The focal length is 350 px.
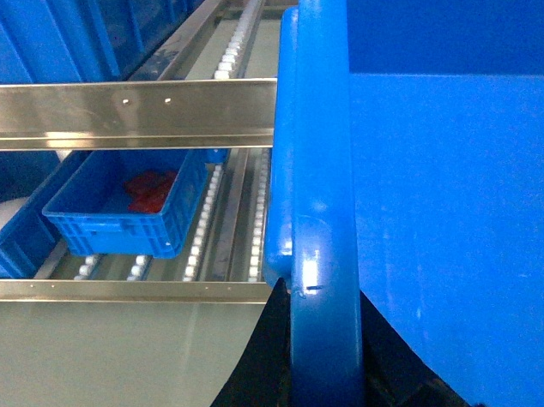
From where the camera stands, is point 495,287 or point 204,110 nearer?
point 495,287

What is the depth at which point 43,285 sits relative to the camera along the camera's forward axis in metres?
0.918

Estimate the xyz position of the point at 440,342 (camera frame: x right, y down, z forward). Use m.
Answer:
(0.105, 0.087, 0.210)

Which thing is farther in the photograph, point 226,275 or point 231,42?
point 226,275

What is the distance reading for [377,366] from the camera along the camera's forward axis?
2.73 inches

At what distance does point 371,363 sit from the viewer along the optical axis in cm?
7.2

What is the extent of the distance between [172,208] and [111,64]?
1.680 feet

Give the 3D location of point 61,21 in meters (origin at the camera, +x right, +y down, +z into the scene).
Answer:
(-0.258, -0.224, 0.435)

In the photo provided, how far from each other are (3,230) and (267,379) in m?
1.049

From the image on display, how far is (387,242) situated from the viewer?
236mm

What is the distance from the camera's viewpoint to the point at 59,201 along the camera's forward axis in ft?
3.170

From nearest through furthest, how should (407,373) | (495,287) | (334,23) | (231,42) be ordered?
(407,373) → (334,23) → (495,287) → (231,42)

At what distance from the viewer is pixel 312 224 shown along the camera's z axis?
0.078 metres

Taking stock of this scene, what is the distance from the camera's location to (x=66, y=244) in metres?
1.032

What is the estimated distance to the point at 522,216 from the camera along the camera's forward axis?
24.3cm

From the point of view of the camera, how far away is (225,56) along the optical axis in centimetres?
61.0

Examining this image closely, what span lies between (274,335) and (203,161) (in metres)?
1.204

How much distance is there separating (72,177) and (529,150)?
3.557 feet

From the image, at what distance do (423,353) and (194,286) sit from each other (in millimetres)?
746

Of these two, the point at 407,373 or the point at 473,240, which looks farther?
the point at 473,240

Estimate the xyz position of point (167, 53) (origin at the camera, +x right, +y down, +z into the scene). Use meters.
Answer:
(-0.162, -0.234, 0.546)

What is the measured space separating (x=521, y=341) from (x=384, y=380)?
0.674 feet

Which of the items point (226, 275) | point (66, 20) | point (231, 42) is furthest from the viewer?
point (226, 275)
